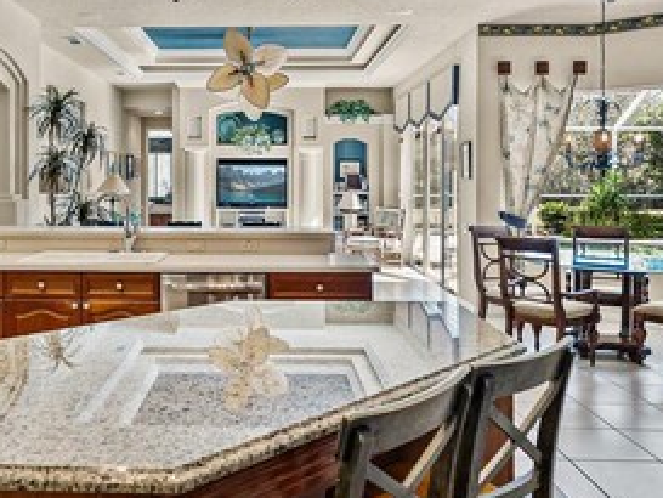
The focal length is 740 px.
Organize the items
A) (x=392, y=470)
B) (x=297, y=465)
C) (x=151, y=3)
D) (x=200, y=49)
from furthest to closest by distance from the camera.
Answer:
(x=200, y=49) > (x=151, y=3) > (x=392, y=470) > (x=297, y=465)

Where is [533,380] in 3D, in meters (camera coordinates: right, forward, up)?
(0.41, 1.68, -0.27)

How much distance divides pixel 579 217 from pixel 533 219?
389 mm

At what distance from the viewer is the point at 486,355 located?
6.98 feet

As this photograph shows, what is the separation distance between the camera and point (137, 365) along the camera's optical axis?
1883 millimetres

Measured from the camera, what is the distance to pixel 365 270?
448 cm

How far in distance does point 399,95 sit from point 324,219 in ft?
7.54

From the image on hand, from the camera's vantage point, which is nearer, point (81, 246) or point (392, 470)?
point (392, 470)

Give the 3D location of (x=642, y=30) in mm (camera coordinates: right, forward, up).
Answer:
(2719, 6952, 1982)

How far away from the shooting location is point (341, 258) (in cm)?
485

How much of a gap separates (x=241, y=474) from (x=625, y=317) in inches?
199

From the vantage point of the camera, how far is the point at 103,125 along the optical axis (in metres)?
10.2

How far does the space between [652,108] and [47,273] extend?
5645 mm

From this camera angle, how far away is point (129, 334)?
2.23 m

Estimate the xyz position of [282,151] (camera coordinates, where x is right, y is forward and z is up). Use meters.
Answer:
(-0.81, 11.50, 1.54)

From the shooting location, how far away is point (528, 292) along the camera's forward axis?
6.38 meters

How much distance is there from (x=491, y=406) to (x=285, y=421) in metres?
0.41

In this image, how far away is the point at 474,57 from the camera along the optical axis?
23.2 ft

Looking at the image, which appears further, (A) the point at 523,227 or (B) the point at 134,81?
(B) the point at 134,81

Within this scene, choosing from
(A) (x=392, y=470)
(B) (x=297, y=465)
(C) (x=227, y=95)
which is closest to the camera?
(B) (x=297, y=465)

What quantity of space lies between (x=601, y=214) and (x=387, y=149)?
5257mm

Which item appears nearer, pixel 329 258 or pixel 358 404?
pixel 358 404

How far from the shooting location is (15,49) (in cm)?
571
